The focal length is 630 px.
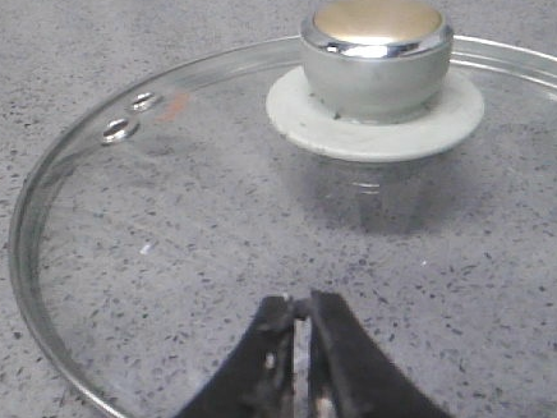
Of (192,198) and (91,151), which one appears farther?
(91,151)

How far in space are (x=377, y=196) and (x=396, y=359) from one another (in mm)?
73

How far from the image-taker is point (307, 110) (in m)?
0.201

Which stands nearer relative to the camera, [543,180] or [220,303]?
[220,303]

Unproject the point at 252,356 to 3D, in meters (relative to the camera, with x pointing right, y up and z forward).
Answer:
(-0.004, -0.021, 0.091)

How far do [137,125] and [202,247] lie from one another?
0.091 metres

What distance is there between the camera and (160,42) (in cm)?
35.1

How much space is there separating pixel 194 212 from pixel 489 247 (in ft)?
0.328

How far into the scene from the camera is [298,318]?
12.2 centimetres

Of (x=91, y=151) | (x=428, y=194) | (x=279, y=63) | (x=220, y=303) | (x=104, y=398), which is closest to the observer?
(x=104, y=398)

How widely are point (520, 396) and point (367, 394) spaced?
0.314ft

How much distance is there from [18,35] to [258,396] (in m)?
0.349

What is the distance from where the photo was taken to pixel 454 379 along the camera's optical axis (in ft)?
0.528

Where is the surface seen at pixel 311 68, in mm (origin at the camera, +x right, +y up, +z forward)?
(10, 44, 194)

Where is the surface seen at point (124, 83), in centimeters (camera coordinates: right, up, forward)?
(-7.5, 6.2, 31.1)

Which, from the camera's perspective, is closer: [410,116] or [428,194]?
[410,116]

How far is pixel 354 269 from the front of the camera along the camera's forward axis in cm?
19.5

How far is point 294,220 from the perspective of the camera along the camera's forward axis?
0.216m

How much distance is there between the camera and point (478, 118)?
19.3 centimetres

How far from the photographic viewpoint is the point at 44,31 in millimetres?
373

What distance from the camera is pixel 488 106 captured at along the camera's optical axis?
0.273 meters

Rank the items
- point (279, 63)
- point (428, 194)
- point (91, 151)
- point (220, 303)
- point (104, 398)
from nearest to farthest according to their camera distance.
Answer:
point (104, 398) → point (220, 303) → point (428, 194) → point (91, 151) → point (279, 63)

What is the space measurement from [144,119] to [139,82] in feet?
0.111
